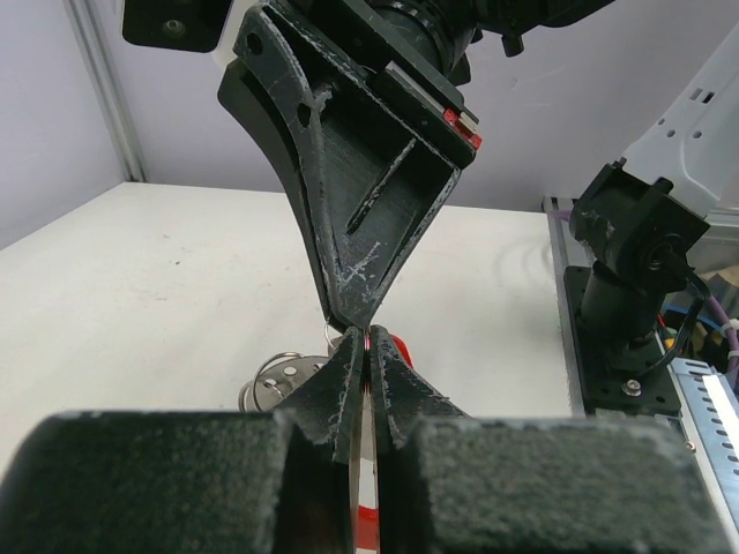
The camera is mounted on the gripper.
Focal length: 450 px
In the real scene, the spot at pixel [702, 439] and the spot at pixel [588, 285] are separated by 14.6 centimeters, point to point.
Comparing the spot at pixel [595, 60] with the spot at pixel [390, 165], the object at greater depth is the spot at pixel [595, 60].
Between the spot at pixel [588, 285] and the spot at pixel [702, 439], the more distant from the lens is the spot at pixel [588, 285].
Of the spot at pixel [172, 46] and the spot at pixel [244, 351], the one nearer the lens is the spot at pixel [172, 46].
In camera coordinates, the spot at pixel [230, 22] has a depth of 19.5 centimeters.
